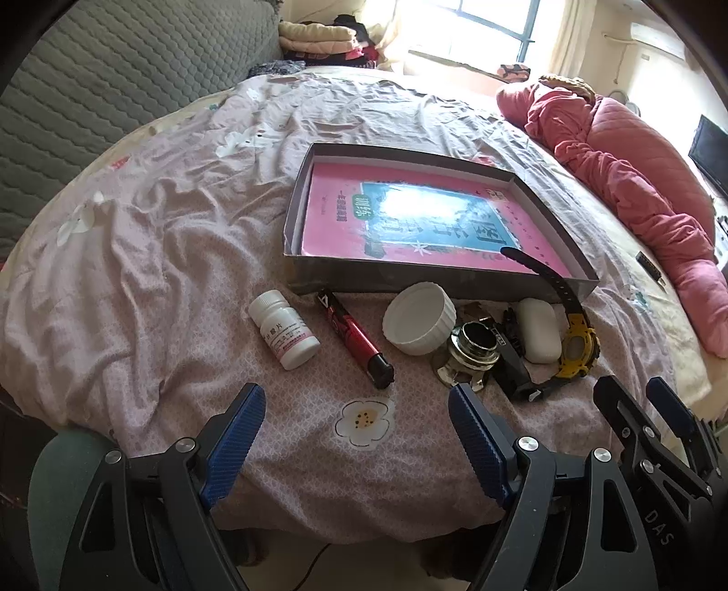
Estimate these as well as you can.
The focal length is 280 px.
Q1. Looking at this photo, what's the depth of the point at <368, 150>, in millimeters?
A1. It's about 324 millimeters away.

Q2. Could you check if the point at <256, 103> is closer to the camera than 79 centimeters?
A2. yes

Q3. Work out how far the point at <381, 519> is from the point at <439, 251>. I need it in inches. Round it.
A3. I'd say 9 inches.

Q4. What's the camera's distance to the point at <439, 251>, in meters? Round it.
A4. Depth: 0.24 meters.

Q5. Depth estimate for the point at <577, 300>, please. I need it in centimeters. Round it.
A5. About 19 centimeters.

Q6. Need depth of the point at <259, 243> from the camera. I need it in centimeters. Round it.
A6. About 23 centimeters from the camera.

